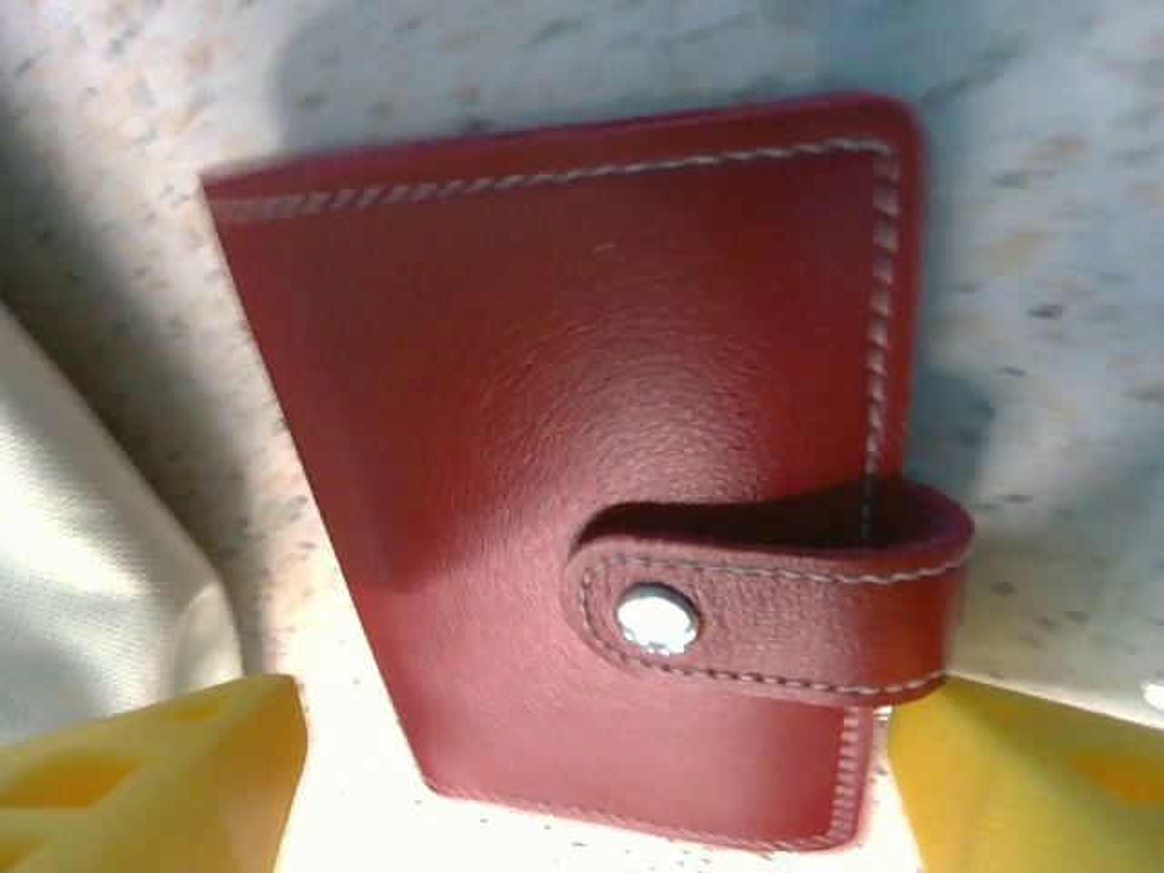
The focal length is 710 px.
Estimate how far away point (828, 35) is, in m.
0.064
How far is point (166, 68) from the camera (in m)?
0.089
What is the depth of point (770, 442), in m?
0.072
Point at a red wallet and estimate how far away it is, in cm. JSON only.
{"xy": [582, 419], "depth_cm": 7.5}
